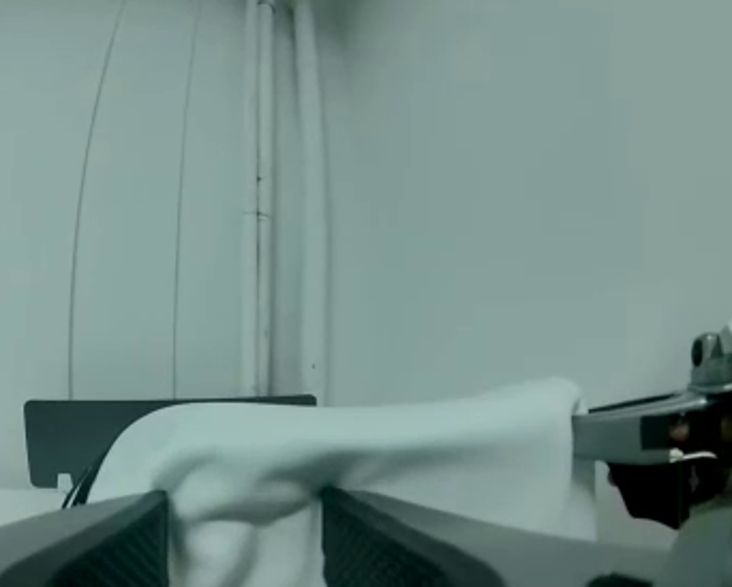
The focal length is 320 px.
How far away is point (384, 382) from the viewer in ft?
3.741

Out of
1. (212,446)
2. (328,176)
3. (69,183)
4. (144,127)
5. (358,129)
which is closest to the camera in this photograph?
(212,446)

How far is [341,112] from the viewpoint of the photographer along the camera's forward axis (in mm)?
1316

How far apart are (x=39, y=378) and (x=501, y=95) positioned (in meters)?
1.478

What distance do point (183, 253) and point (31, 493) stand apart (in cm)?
79.7

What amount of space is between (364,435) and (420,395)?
3.182ft

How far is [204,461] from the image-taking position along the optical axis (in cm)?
8.3

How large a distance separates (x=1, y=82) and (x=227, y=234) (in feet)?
3.097

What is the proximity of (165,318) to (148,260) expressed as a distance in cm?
17.9

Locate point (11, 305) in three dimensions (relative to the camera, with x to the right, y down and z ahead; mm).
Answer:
(-905, 0, 514)

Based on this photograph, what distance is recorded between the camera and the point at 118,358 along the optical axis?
27.15 inches

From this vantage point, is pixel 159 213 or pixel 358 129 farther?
pixel 358 129

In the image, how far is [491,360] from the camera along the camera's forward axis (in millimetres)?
861

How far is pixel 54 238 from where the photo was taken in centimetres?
61.1

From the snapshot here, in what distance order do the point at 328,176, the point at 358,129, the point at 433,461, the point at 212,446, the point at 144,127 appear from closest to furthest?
1. the point at 212,446
2. the point at 433,461
3. the point at 144,127
4. the point at 328,176
5. the point at 358,129

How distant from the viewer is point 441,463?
10.9 centimetres

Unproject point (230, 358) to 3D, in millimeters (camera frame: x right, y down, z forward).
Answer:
(-400, 195, 894)

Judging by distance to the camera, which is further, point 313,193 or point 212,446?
point 313,193

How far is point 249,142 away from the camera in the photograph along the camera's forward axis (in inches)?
37.35

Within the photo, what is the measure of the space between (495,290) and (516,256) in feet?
0.330

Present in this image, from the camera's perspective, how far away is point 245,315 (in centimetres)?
86.3

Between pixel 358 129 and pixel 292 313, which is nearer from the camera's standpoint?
pixel 292 313

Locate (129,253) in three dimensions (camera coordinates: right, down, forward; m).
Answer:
(-0.647, -0.132, 0.744)
